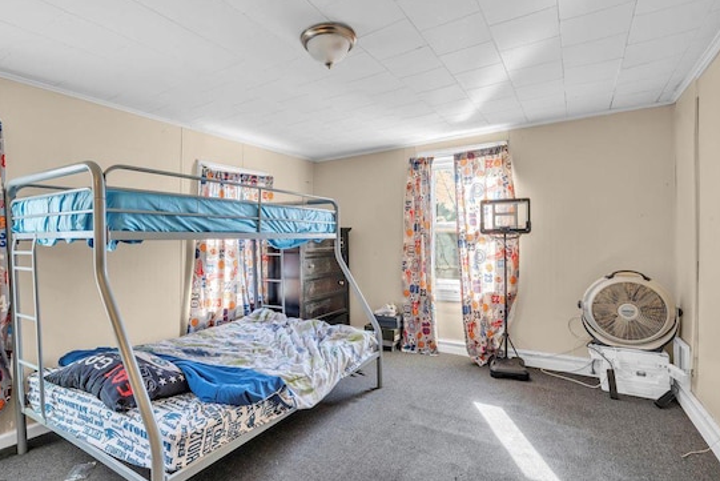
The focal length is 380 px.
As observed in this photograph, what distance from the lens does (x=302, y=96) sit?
281 centimetres

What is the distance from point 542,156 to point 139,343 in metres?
4.01

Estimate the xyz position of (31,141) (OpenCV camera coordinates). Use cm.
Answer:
(-222, -66, 240)

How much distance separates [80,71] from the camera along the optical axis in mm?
2261

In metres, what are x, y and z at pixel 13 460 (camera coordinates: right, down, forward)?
(-2.05, 1.30, 2.18)

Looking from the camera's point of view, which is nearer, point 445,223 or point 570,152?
point 570,152

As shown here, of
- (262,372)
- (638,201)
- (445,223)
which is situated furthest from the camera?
(445,223)

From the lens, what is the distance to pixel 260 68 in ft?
7.59

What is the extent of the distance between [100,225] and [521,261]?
352 centimetres

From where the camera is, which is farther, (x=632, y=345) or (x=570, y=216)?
(x=570, y=216)

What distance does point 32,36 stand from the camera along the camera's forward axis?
1853 millimetres

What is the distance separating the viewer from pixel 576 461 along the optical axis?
2251 mm

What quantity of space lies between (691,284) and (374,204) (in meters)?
2.93

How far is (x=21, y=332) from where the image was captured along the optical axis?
7.65 ft

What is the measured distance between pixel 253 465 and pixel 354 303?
277cm

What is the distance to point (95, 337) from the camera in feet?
8.97

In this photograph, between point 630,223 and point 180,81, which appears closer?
point 180,81

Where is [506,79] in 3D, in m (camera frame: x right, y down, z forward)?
(1.01, -1.12, 2.62)

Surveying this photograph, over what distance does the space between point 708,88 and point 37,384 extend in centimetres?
451

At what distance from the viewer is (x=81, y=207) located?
5.38ft

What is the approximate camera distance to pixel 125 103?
283 centimetres

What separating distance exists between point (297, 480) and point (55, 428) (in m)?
1.38

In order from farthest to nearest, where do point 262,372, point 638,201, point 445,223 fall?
point 445,223 > point 638,201 > point 262,372
